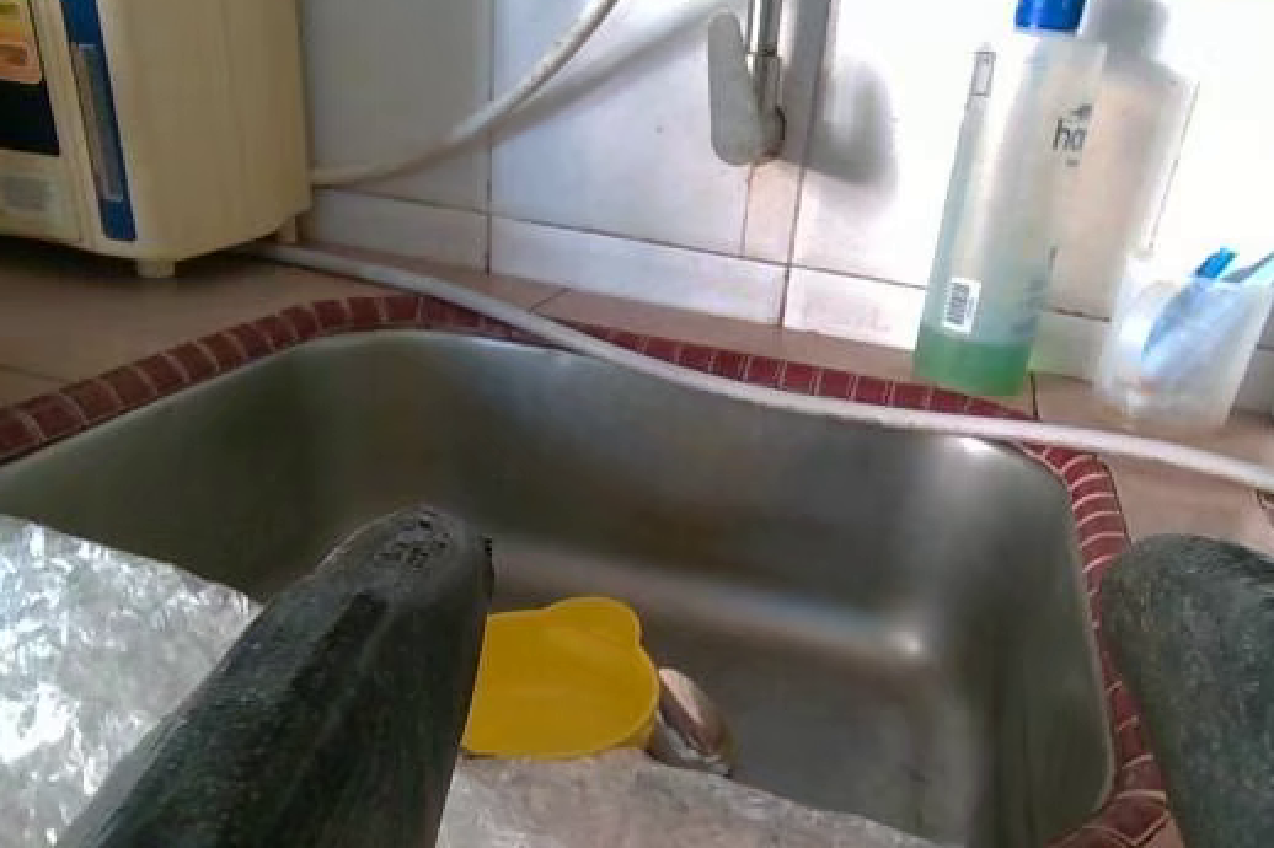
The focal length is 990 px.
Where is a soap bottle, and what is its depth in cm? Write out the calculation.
Position in the image: (1034, 82)
Edges: (958, 155), (1073, 179)
Size in pixels = √((1073 − 958)² + (179 − 155)²) = 117 px
Physical size ≈ 5.6 cm
Depth = focal length × physical size / size in pixels = 990 × 5.6 / 117 = 47.4 cm
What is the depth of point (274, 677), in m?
0.067
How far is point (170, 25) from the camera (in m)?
0.468
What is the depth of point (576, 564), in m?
0.569
